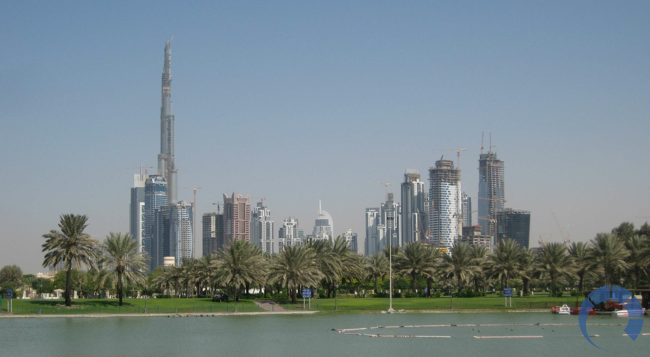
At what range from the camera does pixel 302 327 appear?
57625 millimetres

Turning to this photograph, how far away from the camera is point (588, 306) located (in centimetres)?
7450

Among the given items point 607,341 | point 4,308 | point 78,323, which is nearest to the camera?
point 607,341

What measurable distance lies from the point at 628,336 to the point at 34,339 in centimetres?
4341

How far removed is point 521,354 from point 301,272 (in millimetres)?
39350

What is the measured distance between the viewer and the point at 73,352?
43344mm

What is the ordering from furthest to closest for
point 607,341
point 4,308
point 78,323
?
point 4,308 → point 78,323 → point 607,341

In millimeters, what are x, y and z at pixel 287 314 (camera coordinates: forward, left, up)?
(72688, 3910, -14245)

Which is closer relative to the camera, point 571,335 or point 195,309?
point 571,335

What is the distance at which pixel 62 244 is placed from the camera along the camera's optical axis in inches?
2899

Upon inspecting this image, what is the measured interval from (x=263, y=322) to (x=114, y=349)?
66.8ft

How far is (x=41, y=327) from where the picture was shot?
5856cm

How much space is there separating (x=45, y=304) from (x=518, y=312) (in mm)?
52084

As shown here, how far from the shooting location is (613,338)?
5022 cm

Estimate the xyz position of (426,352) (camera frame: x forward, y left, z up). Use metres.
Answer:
(43.12, -6.29, -10.87)

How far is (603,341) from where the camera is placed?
1906 inches

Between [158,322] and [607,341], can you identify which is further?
[158,322]

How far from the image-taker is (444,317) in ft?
226

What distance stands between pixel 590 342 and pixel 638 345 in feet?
10.0

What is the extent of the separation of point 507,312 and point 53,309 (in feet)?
158

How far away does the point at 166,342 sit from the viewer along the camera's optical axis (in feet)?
158

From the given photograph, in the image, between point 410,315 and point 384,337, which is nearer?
point 384,337

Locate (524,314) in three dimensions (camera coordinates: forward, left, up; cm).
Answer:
(7212, -2076, -1420)
